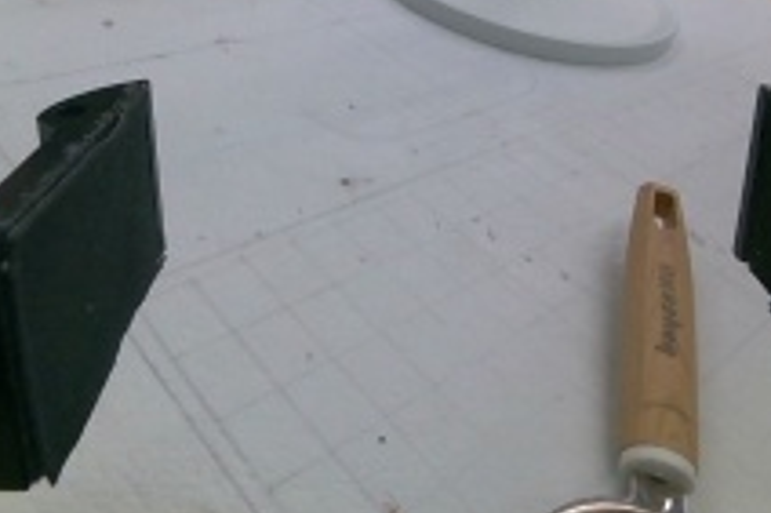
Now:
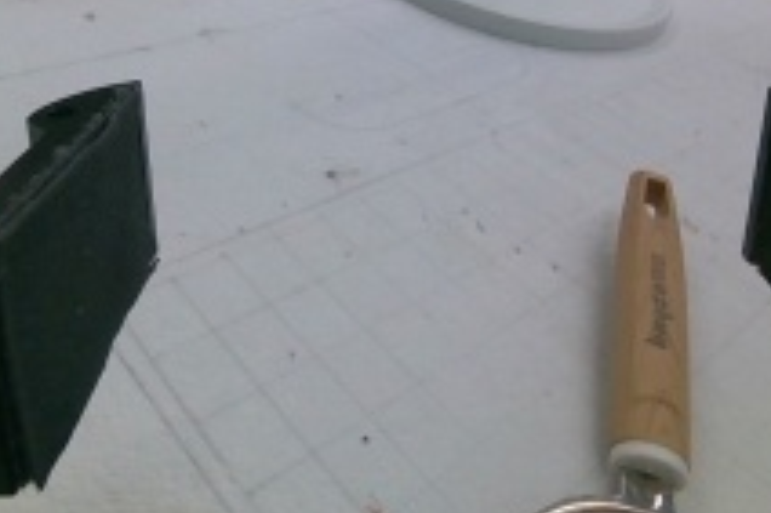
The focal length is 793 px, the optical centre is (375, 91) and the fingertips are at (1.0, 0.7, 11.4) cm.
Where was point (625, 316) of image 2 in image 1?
[635, 324]
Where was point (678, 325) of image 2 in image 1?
[686, 334]
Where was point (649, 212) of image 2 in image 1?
[657, 224]
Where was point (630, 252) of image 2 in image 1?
[639, 263]
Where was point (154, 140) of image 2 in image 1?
[164, 140]
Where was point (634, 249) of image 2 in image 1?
[643, 259]
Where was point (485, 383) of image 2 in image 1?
[498, 388]
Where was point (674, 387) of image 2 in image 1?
[683, 394]
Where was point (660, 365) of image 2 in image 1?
[669, 372]
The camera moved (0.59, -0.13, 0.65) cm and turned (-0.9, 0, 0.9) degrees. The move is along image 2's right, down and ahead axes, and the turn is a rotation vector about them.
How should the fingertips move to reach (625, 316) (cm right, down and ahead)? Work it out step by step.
Same point in image 1: (635, 324)
Lens distortion: small
Corrected for the turn = (635, 324) rotated by (0.9, 0, -0.9) degrees = (637, 306)
Shift in x = 637 - 625 = 12 px
Pixels from centre = 637 - 375 = 262 px
Depth = (focal length * move right - pixels from centre * move ahead) / shift = (793 * 0.59 - 262 * 0.65) / 12 = (467.87 - 170.3) / 12 = 297.57 / 12 = 24.8 cm
Right of the camera = (x - centre x) * depth / focal length = (625 - 375) * 24.8 / 793 = 7.8 cm
Down from the camera = (y - centre y) * depth / focal length = (316 - 91) * 24.8 / 793 = 7.0 cm
Offset = (right, down, depth) - fingertips = (7.8, 7.0, 24.8) - (1.0, 0.7, 11.4) = (6.8, 6.3, 13.4) cm
Between the fingers? no
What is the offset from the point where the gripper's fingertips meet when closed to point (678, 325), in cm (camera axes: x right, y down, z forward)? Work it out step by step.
Same point in image 1: (686, 334)
Lens distortion: small, but the point shifts too little to triangulate reliably
Estimated depth ~ 23.7 cm
Right of the camera = (x - centre x) * depth / focal length = (678 - 375) * 23.7 / 793 = 9.1 cm
Down from the camera = (y - centre y) * depth / focal length = (325 - 91) * 23.7 / 793 = 7.0 cm
Offset = (right, down, depth) - fingertips = (9.1, 7.0, 23.7) - (1.0, 0.7, 11.4) = (8.1, 6.3, 12.3) cm
Between the fingers? no
